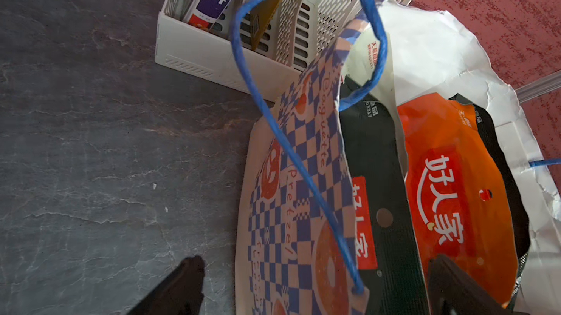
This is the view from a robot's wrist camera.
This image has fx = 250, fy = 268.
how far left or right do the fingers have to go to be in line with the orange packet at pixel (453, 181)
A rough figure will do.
Maybe 11 cm right.

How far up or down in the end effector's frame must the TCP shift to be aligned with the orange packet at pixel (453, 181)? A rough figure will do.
Go 4 cm down.

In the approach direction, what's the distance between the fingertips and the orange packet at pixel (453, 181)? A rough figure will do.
10 cm ahead.

